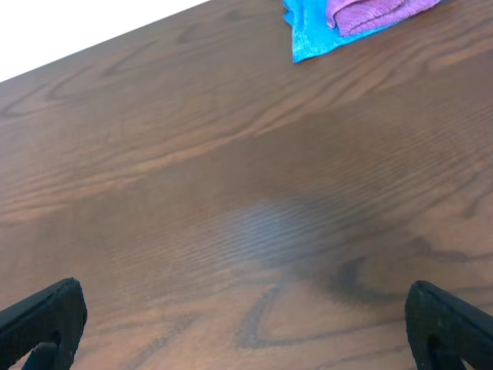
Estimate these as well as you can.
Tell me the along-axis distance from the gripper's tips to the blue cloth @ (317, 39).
About 0.419 meters
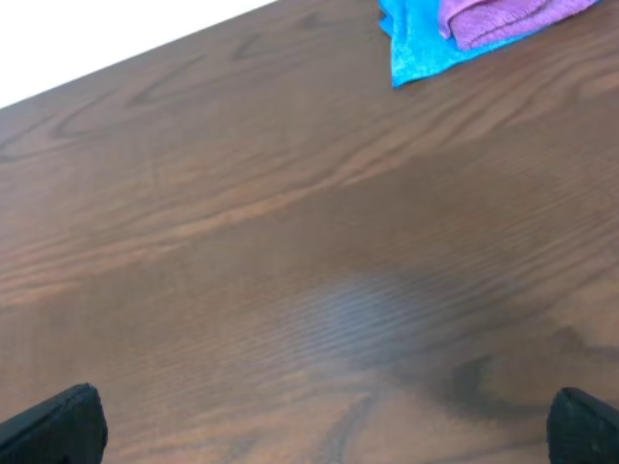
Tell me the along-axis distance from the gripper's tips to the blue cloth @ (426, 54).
About 0.419 meters
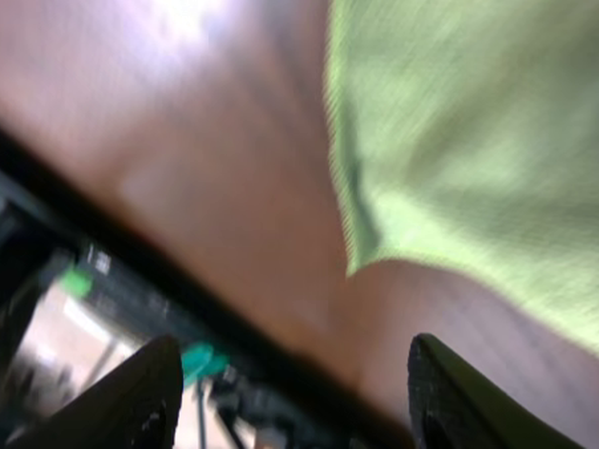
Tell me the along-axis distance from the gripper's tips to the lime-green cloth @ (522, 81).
About 0.063 meters
